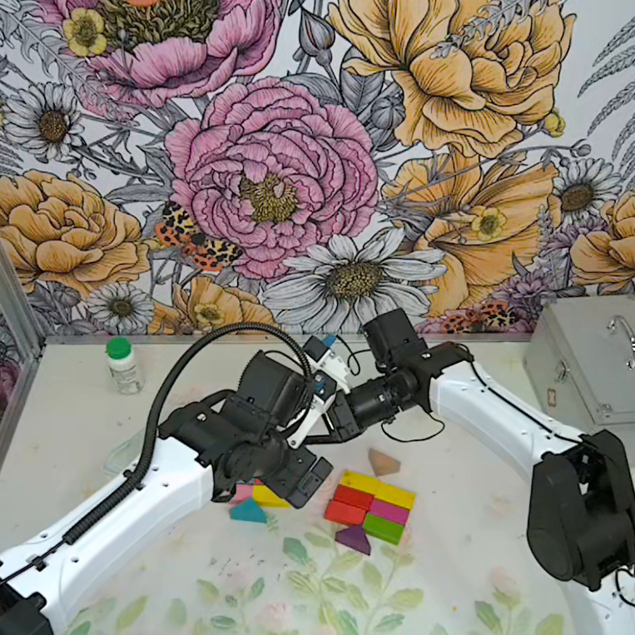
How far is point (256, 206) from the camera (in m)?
1.053
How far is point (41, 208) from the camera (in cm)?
105.2
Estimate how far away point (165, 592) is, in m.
0.918
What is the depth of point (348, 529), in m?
0.971
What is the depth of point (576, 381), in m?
1.002
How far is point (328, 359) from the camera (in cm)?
85.4
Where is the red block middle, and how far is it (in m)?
(335, 510), 0.984 m
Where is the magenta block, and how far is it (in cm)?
(383, 508), 99.3 cm
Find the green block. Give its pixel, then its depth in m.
(374, 526), 0.978 m
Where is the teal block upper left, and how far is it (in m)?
(250, 510), 0.980 m
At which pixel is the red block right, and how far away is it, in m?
(357, 498), 1.004 m
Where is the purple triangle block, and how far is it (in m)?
(353, 537), 0.951 m
